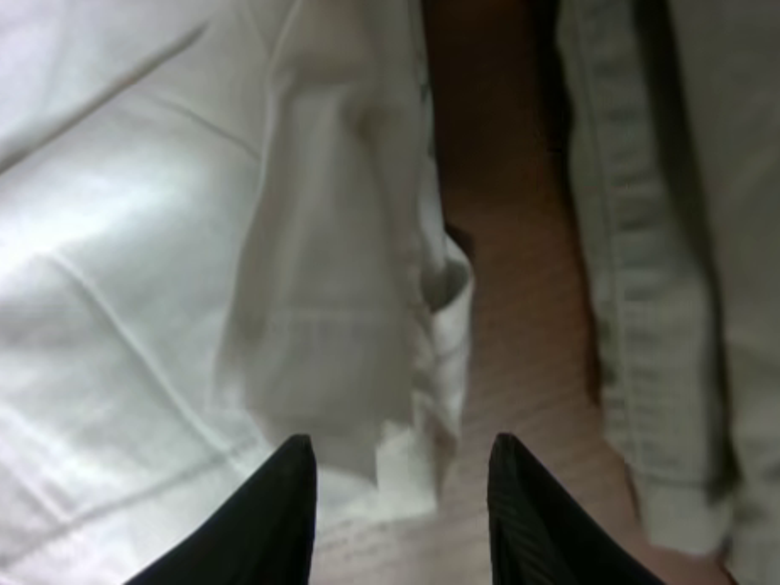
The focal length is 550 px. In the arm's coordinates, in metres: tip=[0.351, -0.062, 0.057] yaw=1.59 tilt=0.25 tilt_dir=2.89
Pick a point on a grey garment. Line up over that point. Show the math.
Grey garment: pixel (631, 161)
Going straight down, the gripper lands at: (389, 372)
Gap right in the picture ~ 0.057 m
Gap up in the picture ~ 0.055 m
Picture right, in the arm's axes = (cos(yaw), sin(yaw)) = (cos(1.59), sin(1.59)) = (-0.019, 1.000)
Picture up, in the arm's axes = (-sin(yaw), cos(yaw)) = (-1.000, -0.019)
Move = gap right * picture right + gap up * picture up = 0.057 * (-0.019, 1.000) + 0.055 * (-1.000, -0.019) = (-0.056, 0.056) m
Target = tip + move = (0.351, -0.062) + (-0.056, 0.056) = (0.295, -0.006) m
Distance to move = sqrt((-0.056)**2 + 0.056**2) = 0.079 m
Lined up before the move (within 0.02 m)? 0.079 >= 0.02, so no
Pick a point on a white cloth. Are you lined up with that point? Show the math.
White cloth: pixel (168, 274)
Going straight down, the gripper lands at: (389, 372)
Gap right in the picture ~ -0.062 m
Gap up in the picture ~ 0.023 m
Picture right, in the arm's axes = (cos(yaw), sin(yaw)) = (cos(1.59), sin(1.59)) = (-0.019, 1.000)
Picture up, in the arm's axes = (-sin(yaw), cos(yaw)) = (-1.000, -0.019)
Move = gap right * picture right + gap up * picture up = -0.062 * (-0.019, 1.000) + 0.023 * (-1.000, -0.019) = (-0.022, -0.062) m
Target = tip + move = (0.351, -0.062) + (-0.022, -0.062) = (0.329, -0.124) m
Distance to move = sqrt((-0.022)**2 + (-0.062)**2) = 0.066 m
Lined up (within 0.02 m)? 0.066 >= 0.02, so no
